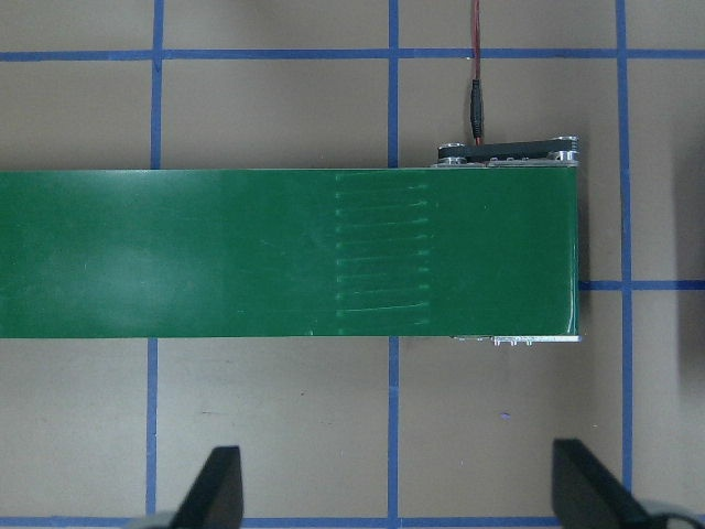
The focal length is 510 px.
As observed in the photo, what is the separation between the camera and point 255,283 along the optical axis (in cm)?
44.7

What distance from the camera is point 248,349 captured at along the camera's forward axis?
1.685 feet

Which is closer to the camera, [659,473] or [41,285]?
[41,285]

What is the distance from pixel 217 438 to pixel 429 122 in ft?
1.259

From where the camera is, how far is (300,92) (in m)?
0.519

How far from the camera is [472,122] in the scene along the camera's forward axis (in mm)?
515

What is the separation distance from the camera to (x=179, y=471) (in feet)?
1.677

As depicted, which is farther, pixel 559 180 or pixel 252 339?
pixel 252 339

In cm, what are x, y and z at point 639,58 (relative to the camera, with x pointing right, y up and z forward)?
(29.0, 21.1, 52.2)

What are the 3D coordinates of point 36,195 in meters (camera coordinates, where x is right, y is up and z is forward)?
(-0.282, 0.060, 0.448)

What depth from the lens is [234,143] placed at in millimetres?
517

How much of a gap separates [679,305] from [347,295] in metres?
0.345

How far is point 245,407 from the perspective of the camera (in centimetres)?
51.3

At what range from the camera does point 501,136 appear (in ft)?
1.704

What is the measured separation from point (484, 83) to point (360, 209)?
19.9 centimetres

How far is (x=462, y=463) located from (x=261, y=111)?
1.344 feet

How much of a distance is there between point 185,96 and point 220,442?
0.352m

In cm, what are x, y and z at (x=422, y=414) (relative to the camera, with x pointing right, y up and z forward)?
(6.6, -15.2, 51.4)

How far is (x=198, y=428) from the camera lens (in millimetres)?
512

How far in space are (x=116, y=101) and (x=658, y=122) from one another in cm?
55.4

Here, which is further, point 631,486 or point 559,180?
point 631,486
